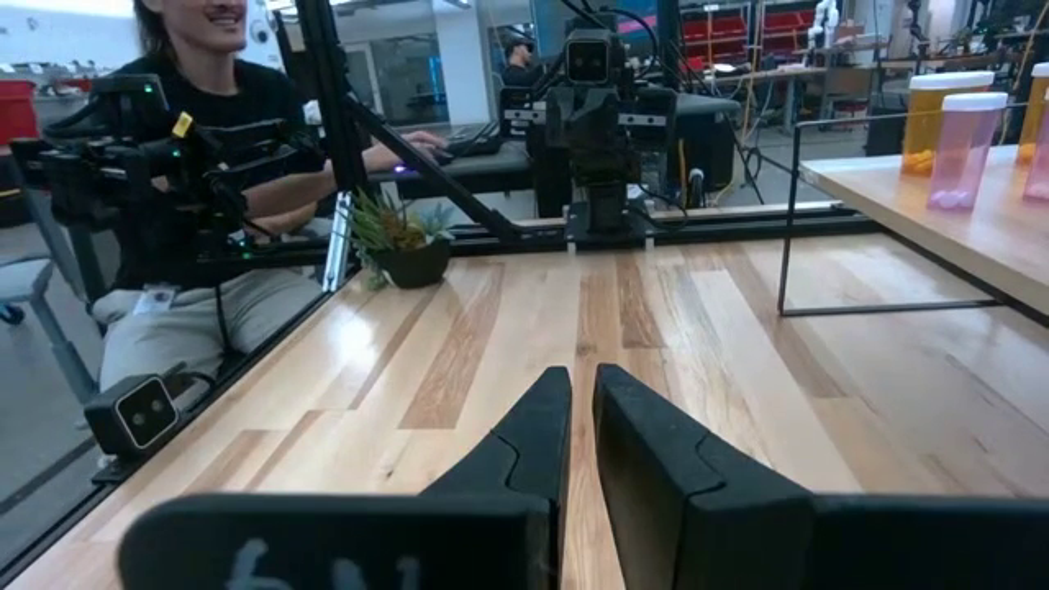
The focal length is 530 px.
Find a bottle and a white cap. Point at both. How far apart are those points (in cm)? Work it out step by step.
Bottle: at (971, 108), depth: about 27.6 cm
White cap: at (953, 81), depth: about 34.7 cm
Offset in the image plane: about 6.5 cm
Depth offset = 34.7 - 27.6 = 7.1 cm
Distance = sqrt(offset in the image plane^2 + depth offset^2) = sqrt(6.5^2 + 7.1^2) = 9.6 cm
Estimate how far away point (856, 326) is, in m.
0.48
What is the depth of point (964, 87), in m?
0.34
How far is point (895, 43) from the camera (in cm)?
395.2
